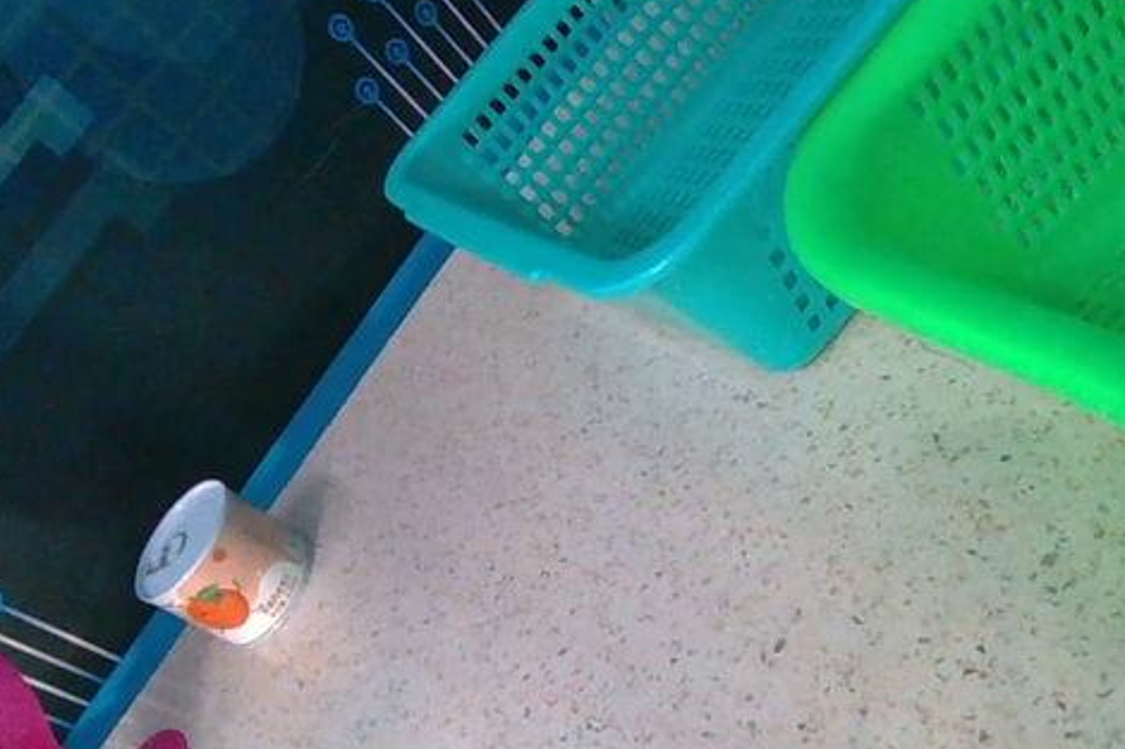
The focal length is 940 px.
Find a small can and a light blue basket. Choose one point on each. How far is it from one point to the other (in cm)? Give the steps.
Small can: pixel (219, 563), depth ≈ 48.6 cm
Light blue basket: pixel (609, 151), depth ≈ 50.7 cm
Gap in the image plane ≈ 30.1 cm
Depth gap = 50.7 - 48.6 = 2.1 cm
Distance = √(gap in the image plane² + depth gap²) = √(30.1² + 2.1²) = 30.2 cm
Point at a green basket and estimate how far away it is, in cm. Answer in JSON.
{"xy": [1023, 185], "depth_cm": 29.9}
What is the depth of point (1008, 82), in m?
0.284
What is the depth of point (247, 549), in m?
0.497
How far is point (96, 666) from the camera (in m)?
0.647
